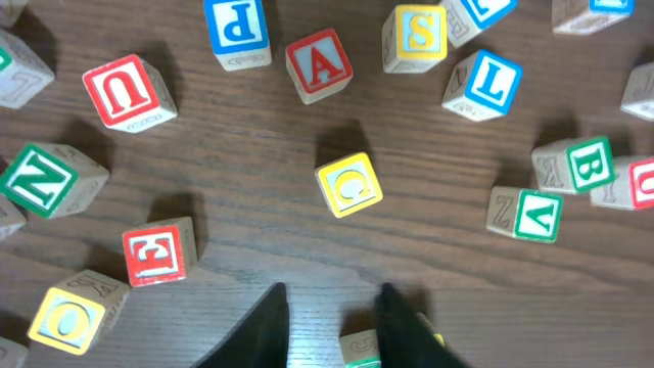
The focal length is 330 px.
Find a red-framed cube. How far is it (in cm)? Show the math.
Location: (126, 86)
Opposite edges: (114, 61), (145, 129)
Size in pixels = sqrt((145 - 114)^2 + (129 - 61)^2) = 75 px
Actual size: about 3.9 cm
Depth = focal length * actual size / size in pixels = 330 * 3.9 / 75 = 17.2 cm
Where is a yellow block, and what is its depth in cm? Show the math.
Location: (345, 177)
Opposite edges: (324, 194), (374, 174)
Size in pixels = sqrt((374 - 324)^2 + (194 - 174)^2) = 54 px
Actual size: about 3.1 cm
Depth = focal length * actual size / size in pixels = 330 * 3.1 / 54 = 18.9 cm
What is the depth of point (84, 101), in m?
0.196
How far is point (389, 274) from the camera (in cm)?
22.4
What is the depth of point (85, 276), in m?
0.191
